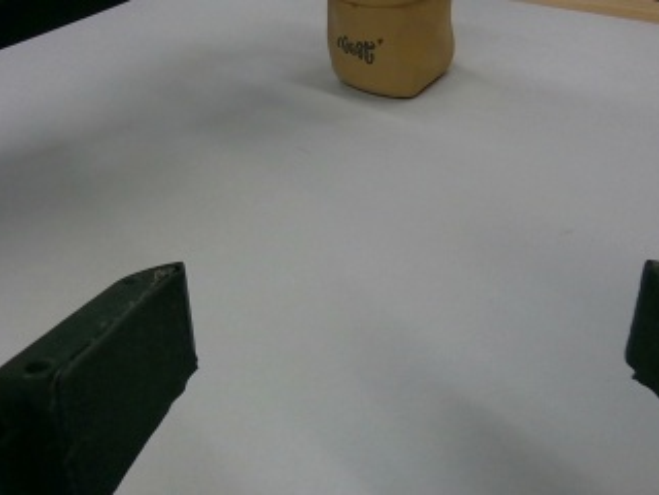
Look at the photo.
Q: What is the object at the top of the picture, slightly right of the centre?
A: It is a tan, cup-like container with dark markings on its side, only partly in view.
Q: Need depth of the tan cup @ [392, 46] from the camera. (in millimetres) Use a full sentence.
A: Judging by eye, the tan cup @ [392, 46] is 264 mm from the camera.
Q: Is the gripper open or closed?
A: It is open.
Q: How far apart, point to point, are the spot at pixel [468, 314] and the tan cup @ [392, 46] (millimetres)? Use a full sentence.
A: The straight-line distance between the spot at pixel [468, 314] and the tan cup @ [392, 46] is 175 mm.
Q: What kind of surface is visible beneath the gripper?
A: It is a smooth, plain white or light grey surface.
